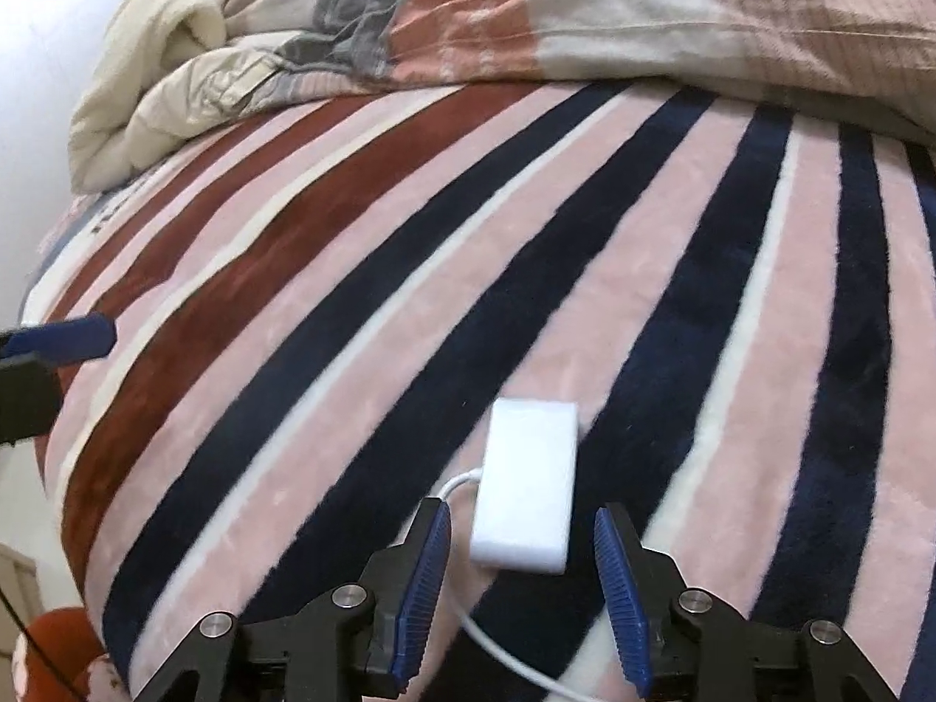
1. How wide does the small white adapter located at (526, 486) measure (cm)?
2.6 centimeters
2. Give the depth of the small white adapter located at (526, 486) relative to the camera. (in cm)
12.7 centimeters
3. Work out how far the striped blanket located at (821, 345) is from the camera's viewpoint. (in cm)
15.1 centimeters
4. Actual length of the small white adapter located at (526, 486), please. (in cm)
5.1 centimeters
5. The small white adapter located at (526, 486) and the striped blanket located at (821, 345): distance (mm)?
130 millimeters
